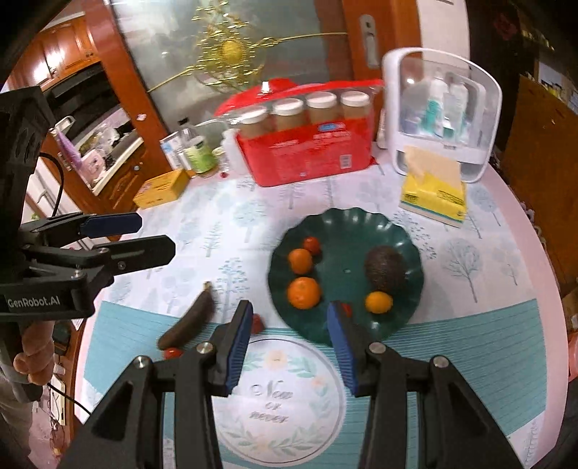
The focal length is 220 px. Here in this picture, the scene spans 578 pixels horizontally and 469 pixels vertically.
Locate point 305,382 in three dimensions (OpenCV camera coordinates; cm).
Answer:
(2.1, 17.9, 25.5)

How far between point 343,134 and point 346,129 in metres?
0.014

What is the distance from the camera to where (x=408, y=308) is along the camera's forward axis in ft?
0.851

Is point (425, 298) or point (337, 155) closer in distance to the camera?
point (425, 298)

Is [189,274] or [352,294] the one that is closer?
[352,294]

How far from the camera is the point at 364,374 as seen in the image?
68mm

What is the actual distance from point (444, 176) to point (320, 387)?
16.13 inches

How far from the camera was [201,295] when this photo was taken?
34.0cm

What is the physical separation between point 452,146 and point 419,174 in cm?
11.4

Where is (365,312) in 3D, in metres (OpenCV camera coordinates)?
(0.106, 0.090, 0.289)

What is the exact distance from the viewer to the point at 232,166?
1.813 feet

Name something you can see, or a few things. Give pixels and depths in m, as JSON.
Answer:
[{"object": "round printed mat", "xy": [278, 397], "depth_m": 0.249}]

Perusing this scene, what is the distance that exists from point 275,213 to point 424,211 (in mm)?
298

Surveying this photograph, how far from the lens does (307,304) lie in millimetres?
294

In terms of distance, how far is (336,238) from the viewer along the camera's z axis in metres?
0.371

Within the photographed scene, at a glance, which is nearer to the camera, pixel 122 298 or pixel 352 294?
pixel 352 294

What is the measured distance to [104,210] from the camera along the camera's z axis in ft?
3.276

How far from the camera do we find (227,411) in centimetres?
24.4
